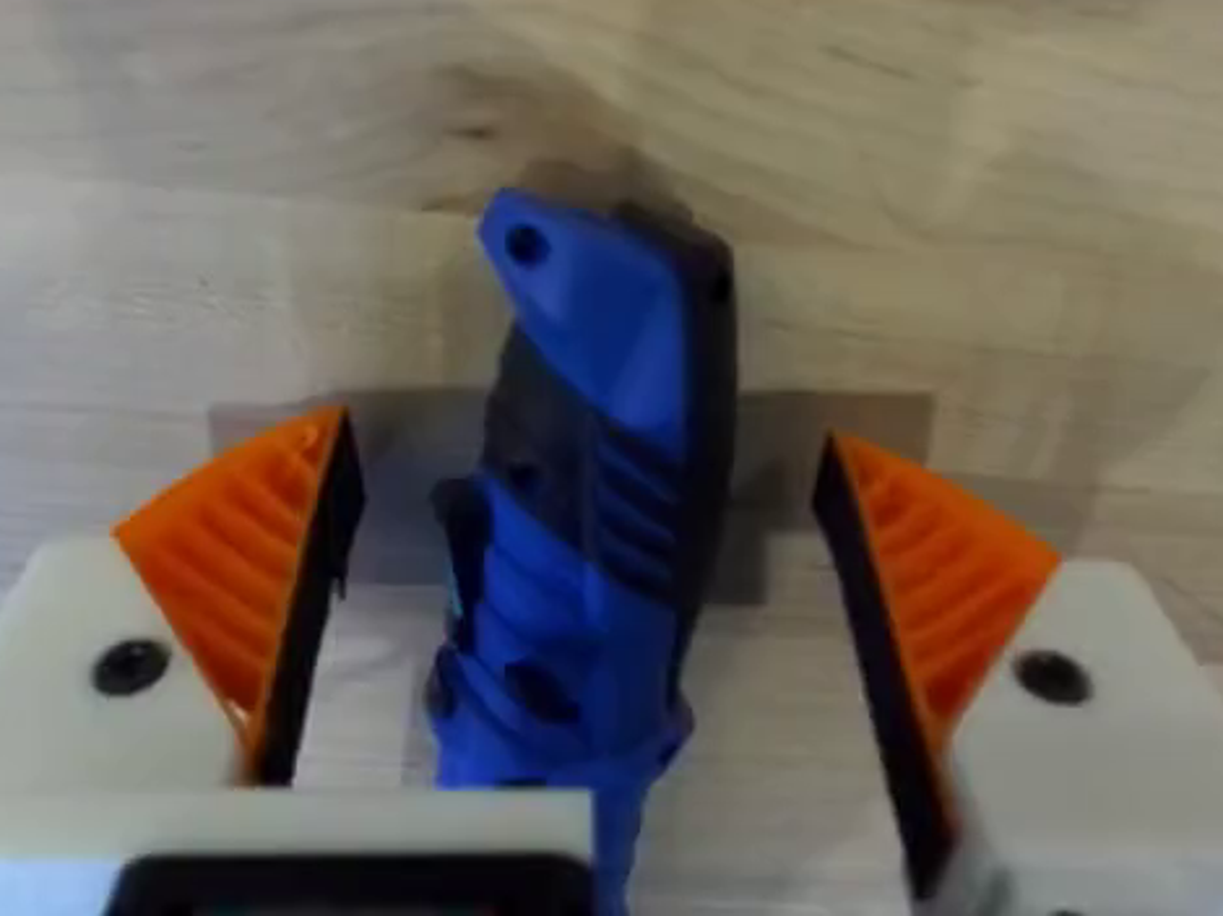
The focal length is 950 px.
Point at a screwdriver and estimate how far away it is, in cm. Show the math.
Pixel: (589, 542)
Edge pixels: (447, 533), (709, 575)
Size in the image = sqrt((709 - 447)**2 + (575 - 533)**2) = 265 px
Actual size ~ 5.1 cm
Distance = focal length * actual size / size in the image = 950 * 5.1 / 265 = 18.3 cm
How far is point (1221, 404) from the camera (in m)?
0.210
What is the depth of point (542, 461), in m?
0.170
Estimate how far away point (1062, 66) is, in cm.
18.3
